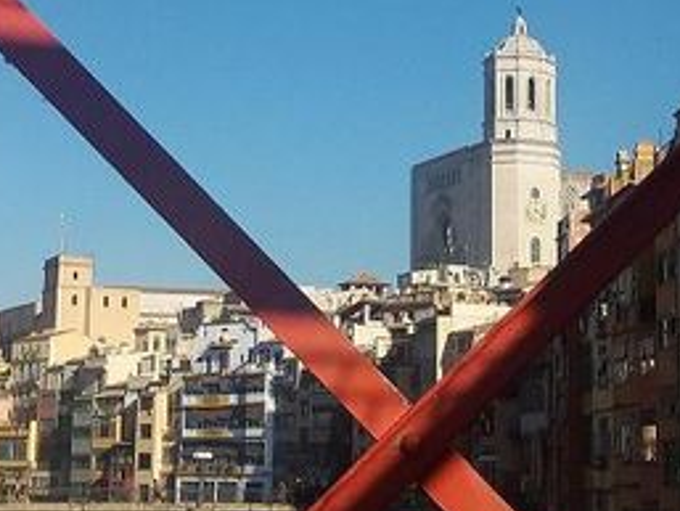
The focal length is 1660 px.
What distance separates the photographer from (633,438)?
41.9 metres

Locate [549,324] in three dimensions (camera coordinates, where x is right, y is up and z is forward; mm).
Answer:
(340, -111, 2685)

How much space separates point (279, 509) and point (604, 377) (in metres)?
26.9

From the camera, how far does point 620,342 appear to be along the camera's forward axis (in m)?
43.9

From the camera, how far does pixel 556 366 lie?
50.1 meters

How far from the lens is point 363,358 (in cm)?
267

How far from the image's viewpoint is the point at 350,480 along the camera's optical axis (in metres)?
2.64

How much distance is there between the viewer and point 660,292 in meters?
40.2

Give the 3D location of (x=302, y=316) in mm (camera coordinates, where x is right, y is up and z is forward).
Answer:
(-61, -102, 2801)

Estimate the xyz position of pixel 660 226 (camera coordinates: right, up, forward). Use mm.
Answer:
(550, 50, 2833)

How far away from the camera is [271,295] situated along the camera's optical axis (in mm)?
2812

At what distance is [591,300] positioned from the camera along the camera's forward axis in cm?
266

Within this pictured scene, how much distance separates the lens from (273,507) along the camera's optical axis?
69652 millimetres
